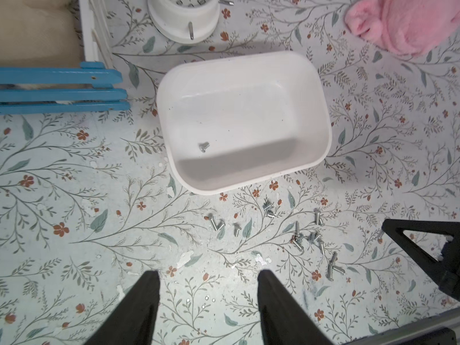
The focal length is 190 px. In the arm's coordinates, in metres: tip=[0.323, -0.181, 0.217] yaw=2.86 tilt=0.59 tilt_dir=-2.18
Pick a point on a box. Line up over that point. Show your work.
Box: pixel (247, 120)
Spot straight below the gripper: (184, 218)
Gap right in the picture ≈ 0.102 m
Gap up in the picture ≈ 0.150 m
Picture right, in the arm's axes = (cos(yaw), sin(yaw)) = (cos(2.86), sin(2.86)) = (-0.961, 0.278)
Picture up, in the arm's axes = (-sin(yaw), cos(yaw)) = (-0.278, -0.961)
Move = gap right * picture right + gap up * picture up = 0.102 * (-0.961, 0.278) + 0.150 * (-0.278, -0.961) = (-0.140, -0.116) m
New position = tip + move = (0.323, -0.181) + (-0.140, -0.116) = (0.183, -0.297) m
Distance to move = sqrt((-0.140)^2 + (-0.116)^2) = 0.182 m
Already lined up (within 0.02 m)? 0.182 >= 0.02, so no
